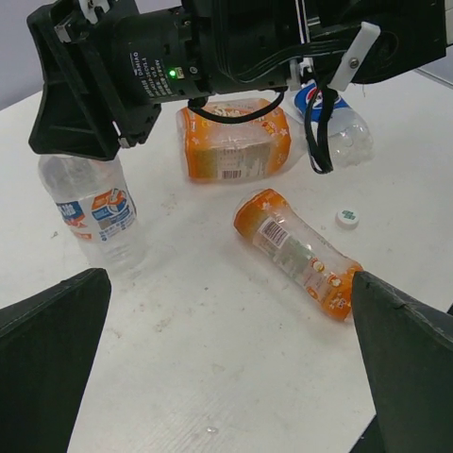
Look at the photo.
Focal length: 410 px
direction to move the white cap at (346,214) to reach the label, left or right: left
To be in the horizontal centre of the wrist-camera image, the wide orange bottle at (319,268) would need to be nudged to the left.
